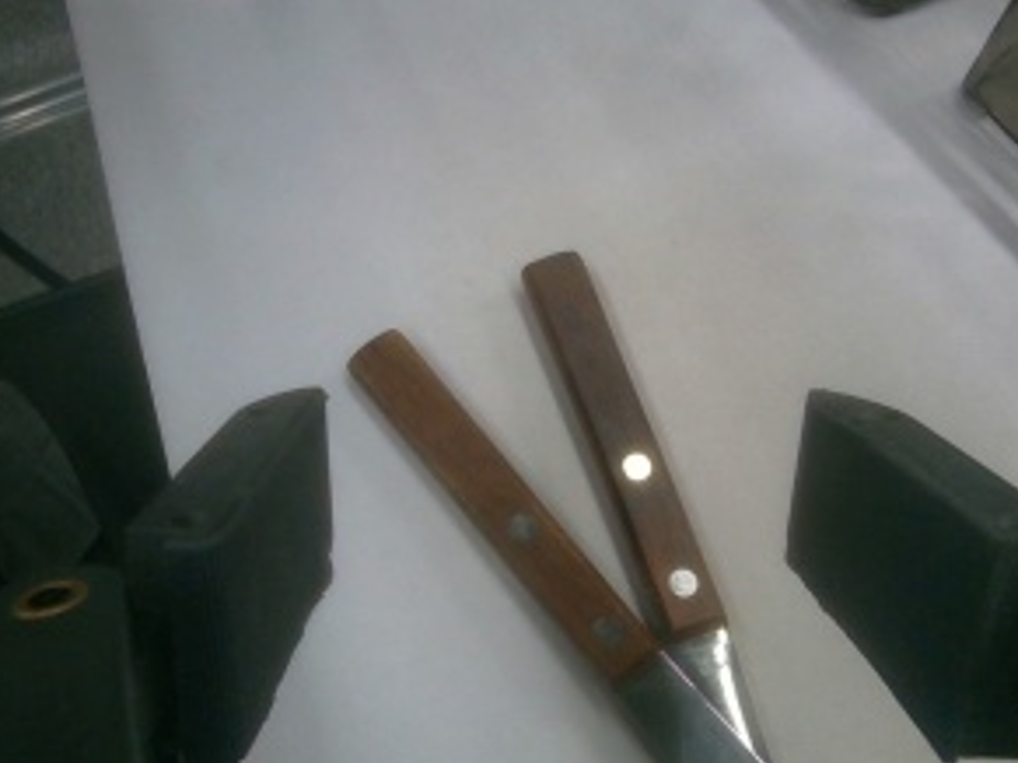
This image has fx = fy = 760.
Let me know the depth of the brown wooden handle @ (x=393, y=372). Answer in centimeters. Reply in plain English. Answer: Looking through the camera, the brown wooden handle @ (x=393, y=372) is about 18 centimeters away.
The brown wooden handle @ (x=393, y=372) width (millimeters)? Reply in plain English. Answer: From the image, the width of the brown wooden handle @ (x=393, y=372) is estimated at 15 millimeters.
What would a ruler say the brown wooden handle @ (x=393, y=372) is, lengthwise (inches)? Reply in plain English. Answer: In the real world, the longest dimension of the brown wooden handle @ (x=393, y=372) is about 4 inches.
